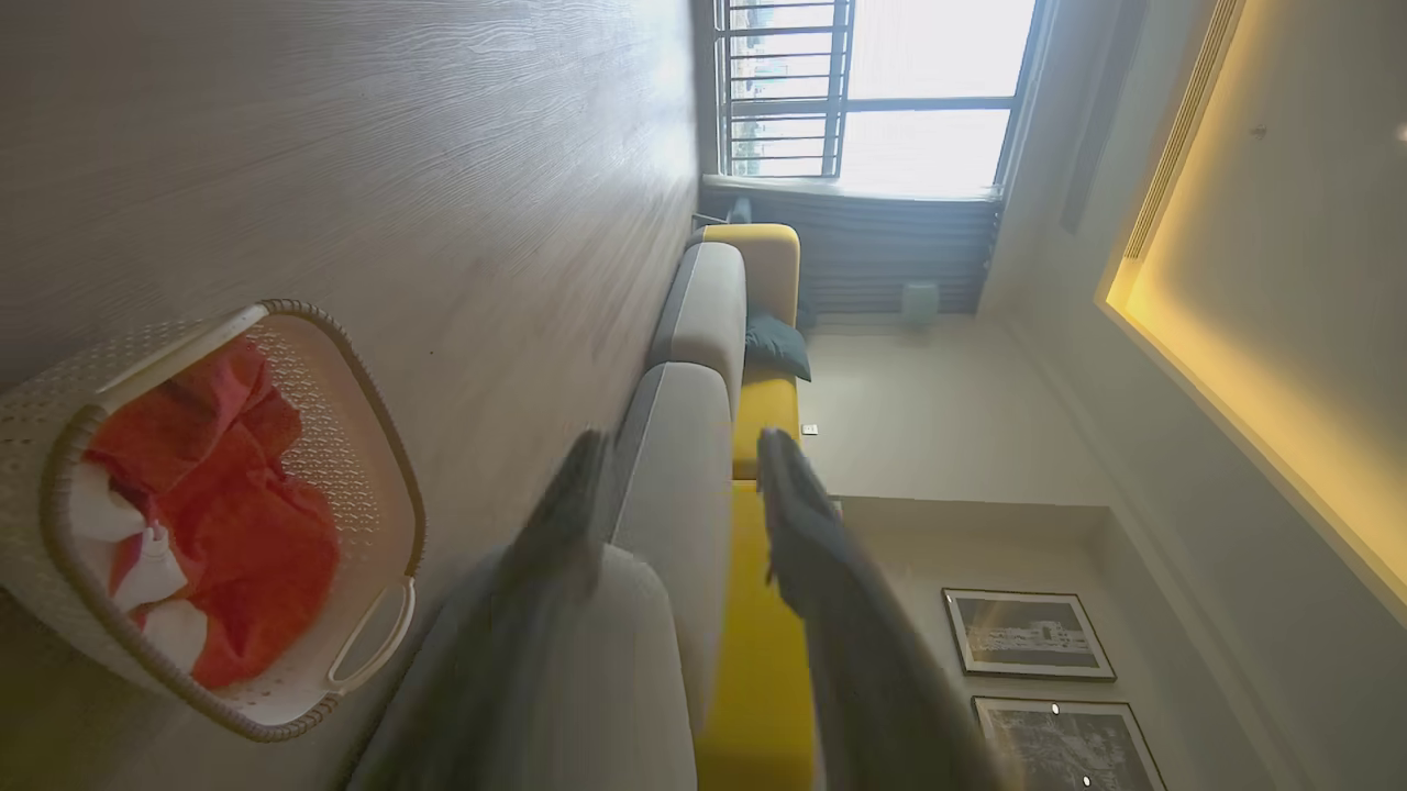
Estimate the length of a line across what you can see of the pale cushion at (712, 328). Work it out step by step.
Physical size ≈ 36.3 cm
Edge pixels: (659, 322), (743, 332)
Size in the image = √((743 − 659)² + (332 − 322)²) = 85 px
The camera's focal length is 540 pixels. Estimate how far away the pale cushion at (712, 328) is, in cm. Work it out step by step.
Depth = focal length × physical size / size in the image = 540 × 36.3 / 85 = 230.6 cm
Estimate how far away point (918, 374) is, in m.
3.51
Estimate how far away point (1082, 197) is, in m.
3.39
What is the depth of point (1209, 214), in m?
2.68
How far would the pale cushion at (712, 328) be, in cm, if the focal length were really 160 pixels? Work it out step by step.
Depth = focal length × physical size / size in the image = 160 × 36.3 / 85 = 68.3 cm
